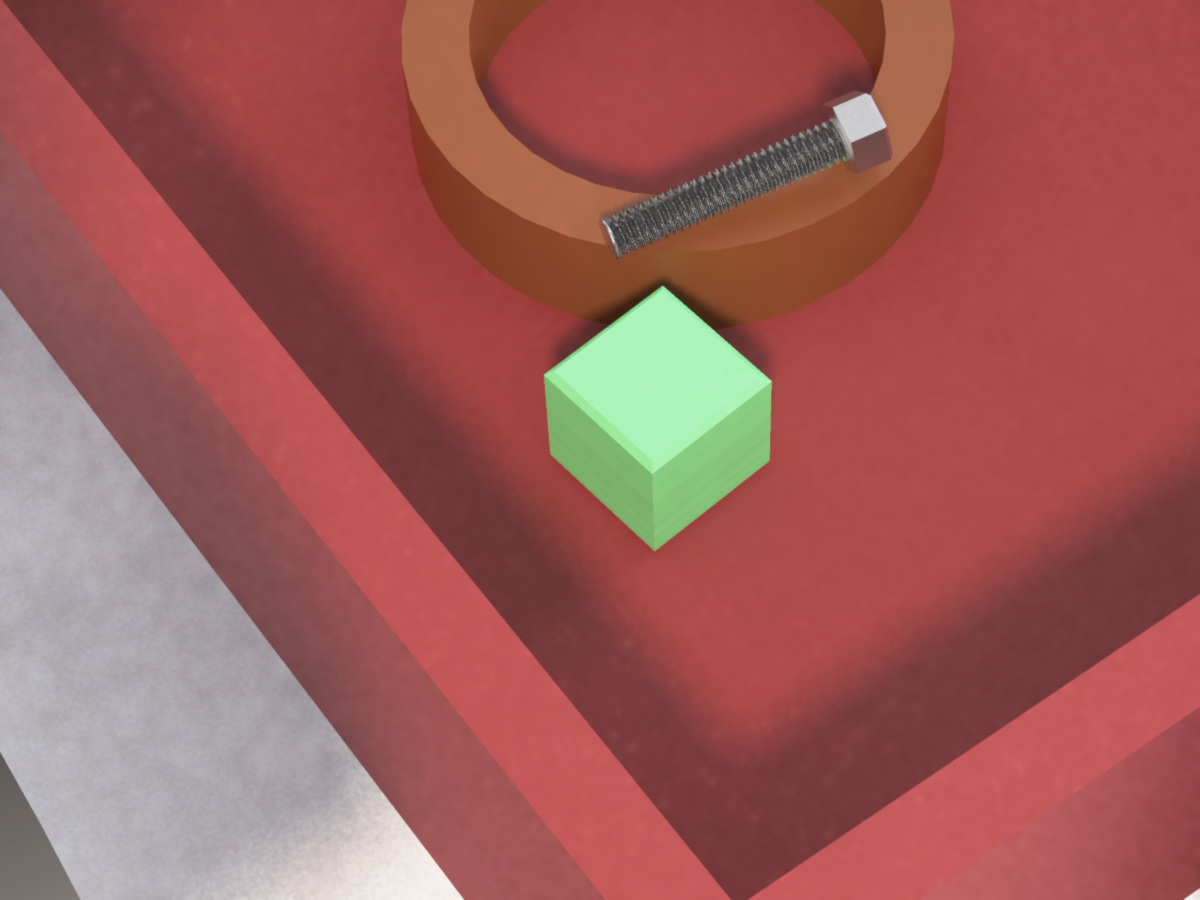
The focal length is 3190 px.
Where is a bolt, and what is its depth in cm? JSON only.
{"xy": [757, 175], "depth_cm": 55.1}
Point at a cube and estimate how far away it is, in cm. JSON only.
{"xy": [658, 417], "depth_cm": 53.1}
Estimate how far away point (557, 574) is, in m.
0.547
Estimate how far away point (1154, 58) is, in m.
0.605
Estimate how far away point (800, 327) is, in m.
0.573
